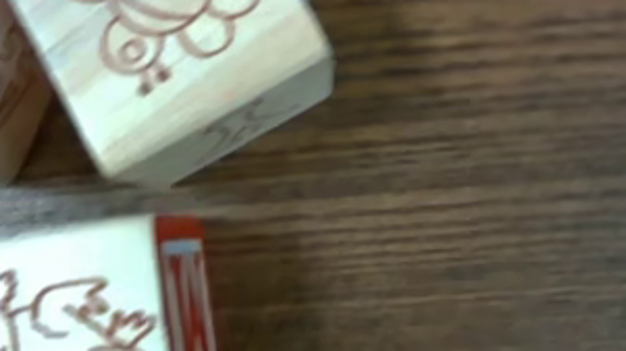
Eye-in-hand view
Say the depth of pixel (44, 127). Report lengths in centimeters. approximately 11 centimeters
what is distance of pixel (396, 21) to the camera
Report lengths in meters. approximately 0.11 meters
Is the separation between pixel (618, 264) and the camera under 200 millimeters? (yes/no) yes
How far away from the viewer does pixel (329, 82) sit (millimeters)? approximately 95 millimeters
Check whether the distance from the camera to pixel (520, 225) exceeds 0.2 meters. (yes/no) no
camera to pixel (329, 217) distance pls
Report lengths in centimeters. approximately 11 centimeters
